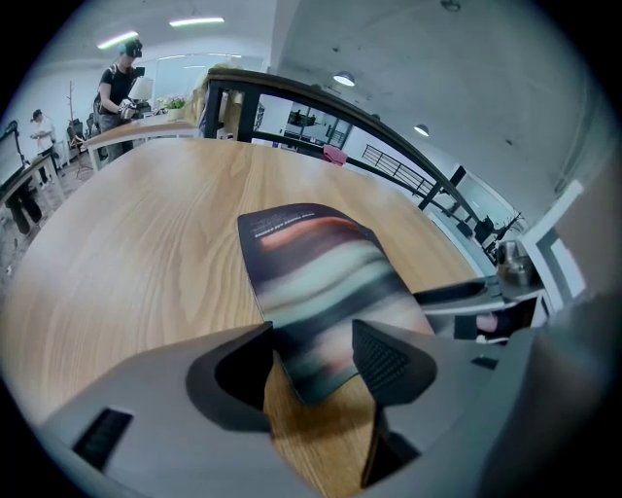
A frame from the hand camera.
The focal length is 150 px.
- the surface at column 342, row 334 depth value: 0.11 m
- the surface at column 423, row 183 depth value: 4.46 m
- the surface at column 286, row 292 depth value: 0.12 m
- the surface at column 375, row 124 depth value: 0.53 m
